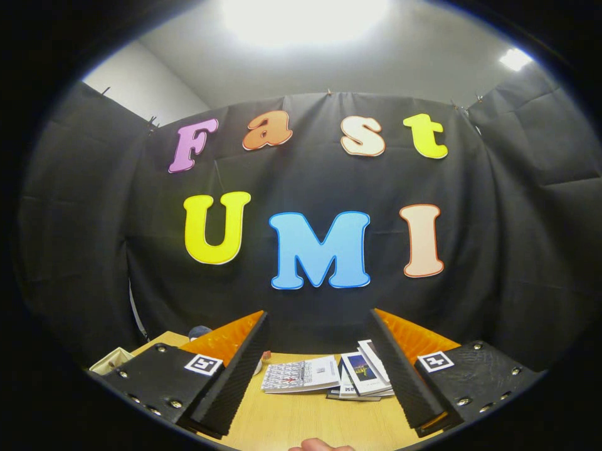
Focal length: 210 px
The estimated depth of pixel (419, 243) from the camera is 693 millimetres.
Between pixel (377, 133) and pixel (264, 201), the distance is 610 millimetres.
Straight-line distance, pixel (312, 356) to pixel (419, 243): 677 millimetres.
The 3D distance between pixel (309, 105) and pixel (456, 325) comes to 1378 millimetres.
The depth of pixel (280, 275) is 737 millimetres.
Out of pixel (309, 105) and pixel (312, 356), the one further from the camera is pixel (309, 105).
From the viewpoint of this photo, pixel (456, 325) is 611 millimetres away.
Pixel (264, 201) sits 793 millimetres from the camera.
